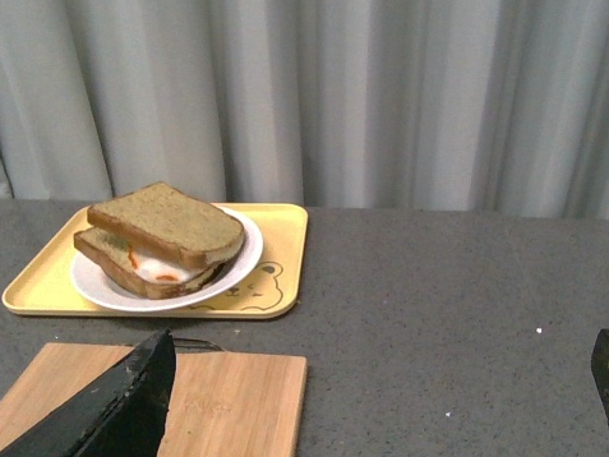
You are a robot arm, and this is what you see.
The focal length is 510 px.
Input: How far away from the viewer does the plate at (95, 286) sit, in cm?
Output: Close to 53 cm.
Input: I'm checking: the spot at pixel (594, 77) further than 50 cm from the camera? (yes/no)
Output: Yes.
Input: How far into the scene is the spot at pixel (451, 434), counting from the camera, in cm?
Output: Close to 39 cm.
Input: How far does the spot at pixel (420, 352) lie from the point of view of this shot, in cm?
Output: I'd estimate 47 cm.
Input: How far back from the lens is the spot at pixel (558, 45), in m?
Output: I'd estimate 0.60 m.
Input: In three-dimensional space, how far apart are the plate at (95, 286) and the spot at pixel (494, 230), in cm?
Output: roughly 48 cm
